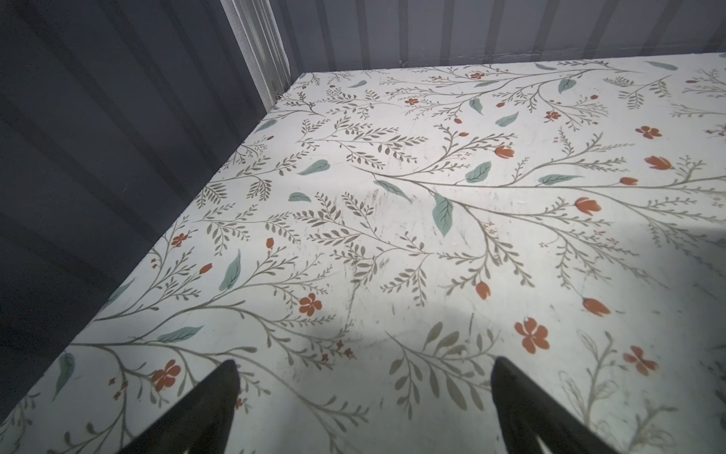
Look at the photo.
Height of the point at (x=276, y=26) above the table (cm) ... 6
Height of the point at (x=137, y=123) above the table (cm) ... 5
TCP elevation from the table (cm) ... 5
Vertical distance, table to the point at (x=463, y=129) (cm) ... 0
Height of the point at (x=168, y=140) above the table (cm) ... 2
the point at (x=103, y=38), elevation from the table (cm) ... 11
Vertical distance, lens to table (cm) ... 15
